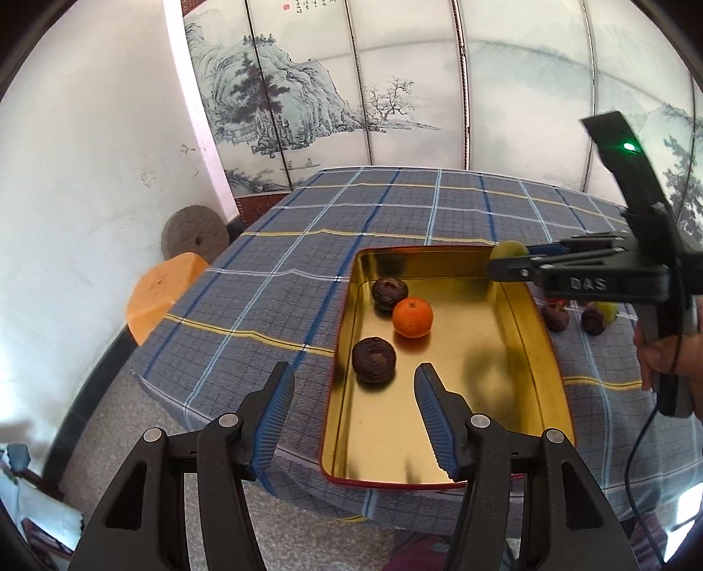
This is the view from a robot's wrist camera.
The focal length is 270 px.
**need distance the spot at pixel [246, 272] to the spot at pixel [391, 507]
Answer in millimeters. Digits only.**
360

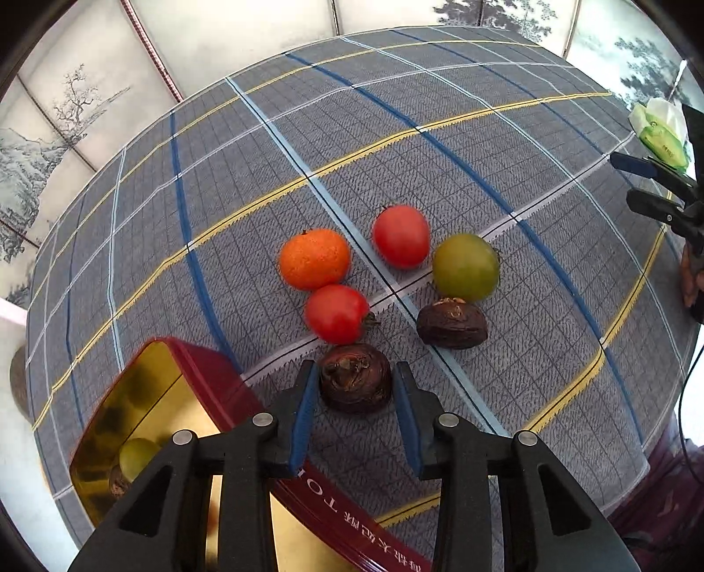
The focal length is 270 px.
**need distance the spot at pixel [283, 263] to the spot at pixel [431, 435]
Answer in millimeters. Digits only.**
102

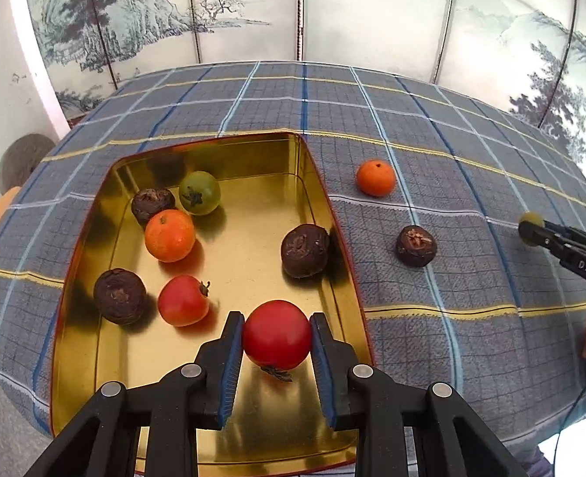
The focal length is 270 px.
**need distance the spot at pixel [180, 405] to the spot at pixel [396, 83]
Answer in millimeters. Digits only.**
605

